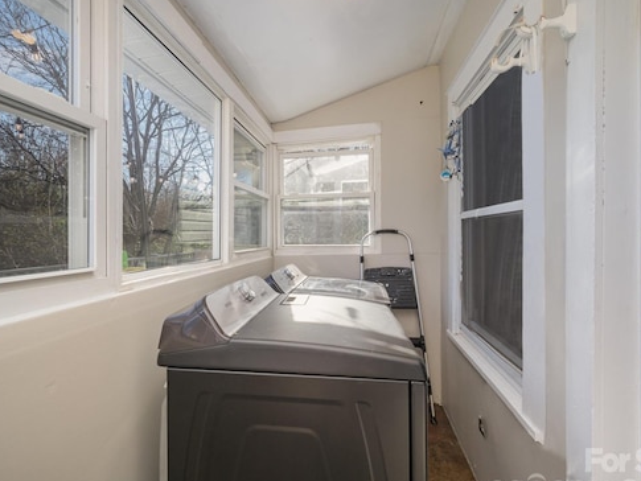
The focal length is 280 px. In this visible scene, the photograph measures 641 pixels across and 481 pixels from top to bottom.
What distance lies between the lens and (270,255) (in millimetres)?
2644

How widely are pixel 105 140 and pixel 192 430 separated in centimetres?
97

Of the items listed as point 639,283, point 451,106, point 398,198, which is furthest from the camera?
point 398,198

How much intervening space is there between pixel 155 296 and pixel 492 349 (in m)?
1.74

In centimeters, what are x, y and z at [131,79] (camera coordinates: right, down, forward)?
(-79, -67, 113)

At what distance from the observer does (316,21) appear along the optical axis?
161 cm

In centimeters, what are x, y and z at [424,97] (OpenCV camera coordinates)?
(87, -122, 252)

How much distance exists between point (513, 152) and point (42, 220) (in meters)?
1.90

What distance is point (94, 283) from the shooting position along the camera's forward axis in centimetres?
86

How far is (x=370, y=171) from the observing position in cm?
266

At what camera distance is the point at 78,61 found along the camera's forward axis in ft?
2.81

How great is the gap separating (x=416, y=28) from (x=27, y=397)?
2562 mm

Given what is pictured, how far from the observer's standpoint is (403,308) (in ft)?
7.89

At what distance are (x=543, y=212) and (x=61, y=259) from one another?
64.4 inches

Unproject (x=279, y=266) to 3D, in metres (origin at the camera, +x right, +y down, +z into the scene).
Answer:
(-0.41, 0.24, 2.67)

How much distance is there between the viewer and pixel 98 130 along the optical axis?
89cm

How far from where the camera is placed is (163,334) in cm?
83

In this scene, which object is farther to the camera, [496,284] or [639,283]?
[496,284]

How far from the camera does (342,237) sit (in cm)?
271

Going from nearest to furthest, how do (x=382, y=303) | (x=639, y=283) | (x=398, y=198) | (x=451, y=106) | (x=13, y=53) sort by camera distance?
(x=13, y=53), (x=639, y=283), (x=382, y=303), (x=451, y=106), (x=398, y=198)

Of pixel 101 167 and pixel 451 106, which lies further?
pixel 451 106

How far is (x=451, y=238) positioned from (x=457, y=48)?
1269 mm

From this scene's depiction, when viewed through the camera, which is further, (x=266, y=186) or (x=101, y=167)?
(x=266, y=186)
